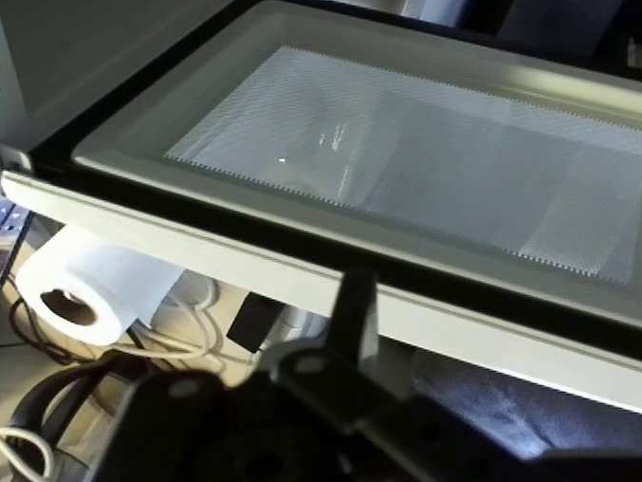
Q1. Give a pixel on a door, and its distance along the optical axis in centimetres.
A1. (426, 151), 44.9 cm

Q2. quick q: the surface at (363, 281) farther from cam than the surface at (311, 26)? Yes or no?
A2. no

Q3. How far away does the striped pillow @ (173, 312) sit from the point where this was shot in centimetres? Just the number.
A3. no striped pillow in this image

